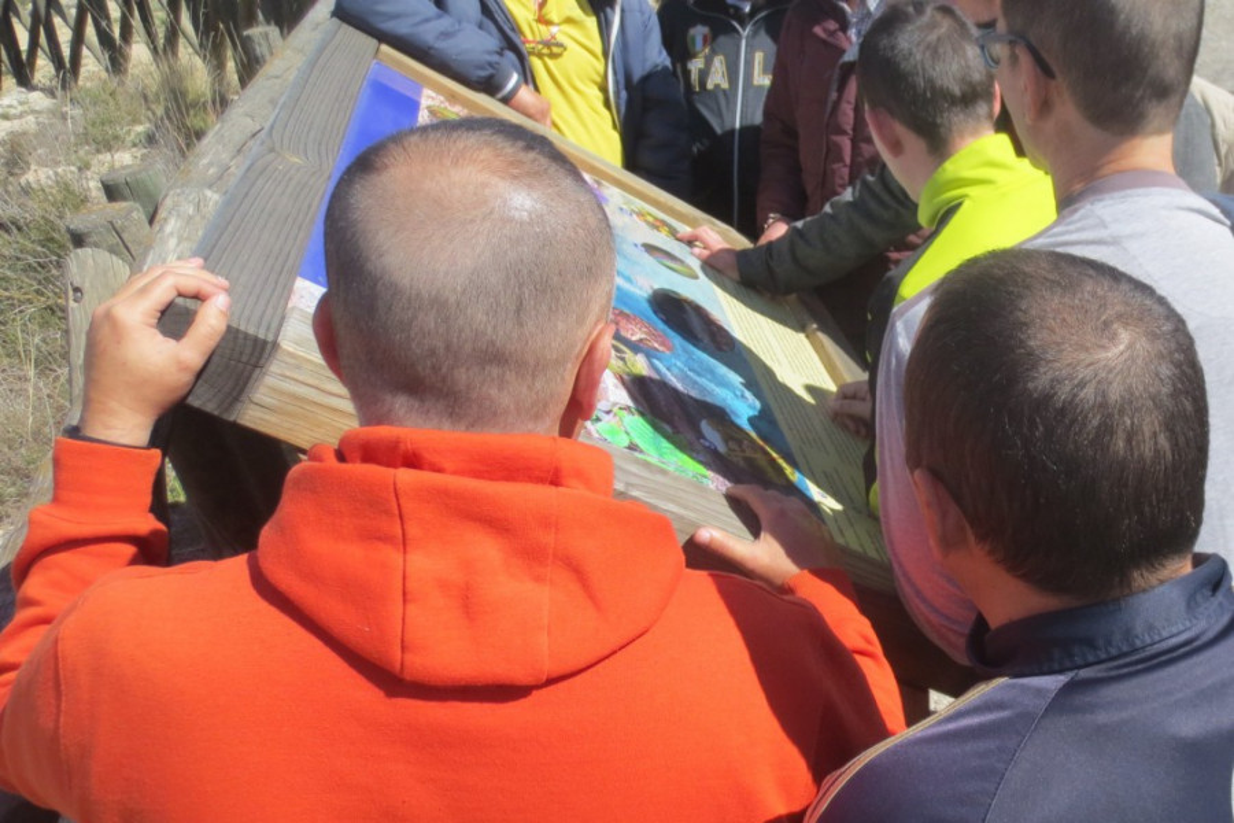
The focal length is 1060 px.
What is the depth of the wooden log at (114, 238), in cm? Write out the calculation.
Edge pixels: (66, 232), (151, 232)
Actual span: about 19.0 cm
Span in the image = 151 - 66 = 85 px
Depth = focal length * actual span / span in the image = 1060 * 19.0 / 85 = 236.9 cm
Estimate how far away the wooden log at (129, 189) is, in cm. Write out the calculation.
Edge pixels: (101, 176), (160, 204)
Actual span: about 19.2 cm
Span in the image = sqrt((160 - 101)^2 + (204 - 176)^2) = 65 px
Depth = focal length * actual span / span in the image = 1060 * 19.2 / 65 = 313.1 cm
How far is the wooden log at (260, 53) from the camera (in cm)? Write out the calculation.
Edge pixels: (252, 27), (252, 78)
Actual span: about 26.6 cm
Span in the image = 78 - 27 = 51 px
Depth = focal length * actual span / span in the image = 1060 * 26.6 / 51 = 552.9 cm
